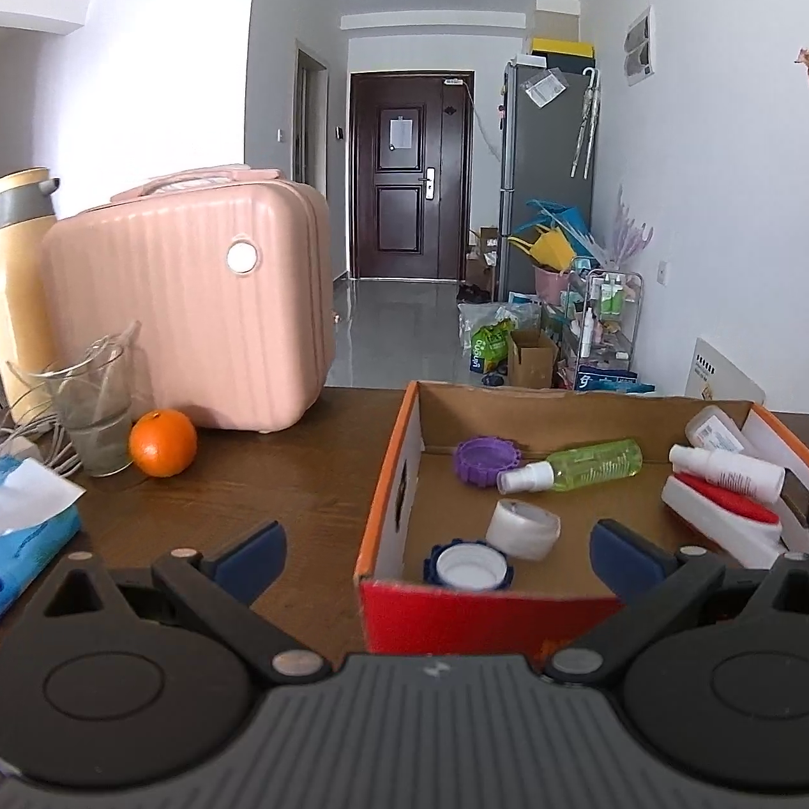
The range from the camera to the cardboard box at (422, 506) is 363 millimeters.
To grasp the purple toothed cap, the gripper must open about 53 millimeters.
